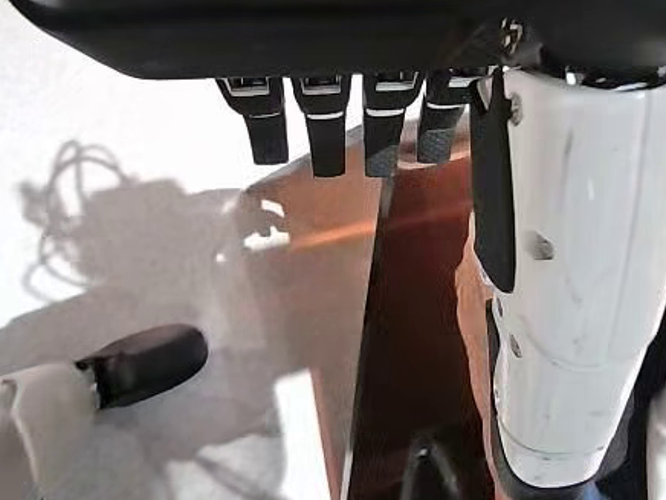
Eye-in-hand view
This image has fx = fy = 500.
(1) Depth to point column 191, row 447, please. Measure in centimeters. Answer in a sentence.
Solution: Looking through the camera, point column 191, row 447 is about 53.7 centimeters away.
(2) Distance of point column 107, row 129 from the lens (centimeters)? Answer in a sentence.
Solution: The image puts point column 107, row 129 at a depth of 56.1 centimeters.
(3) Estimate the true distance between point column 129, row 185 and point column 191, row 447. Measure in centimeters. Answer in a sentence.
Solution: The estimated distance from point column 191, row 447 to point column 129, row 185 is 28.9 centimeters.
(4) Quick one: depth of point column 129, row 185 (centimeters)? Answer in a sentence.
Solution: Looking through the camera, point column 129, row 185 is about 55.9 centimeters away.
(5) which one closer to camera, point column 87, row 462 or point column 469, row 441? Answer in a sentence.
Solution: Between point column 87, row 462 and point column 469, row 441, the one that comes first in depth is point column 469, row 441.
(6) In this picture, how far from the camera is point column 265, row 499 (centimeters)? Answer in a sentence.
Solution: From the lens, point column 265, row 499 is about 55.1 centimeters away.
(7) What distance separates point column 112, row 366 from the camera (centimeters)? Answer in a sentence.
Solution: The range from the camera to point column 112, row 366 is 48.4 centimeters.
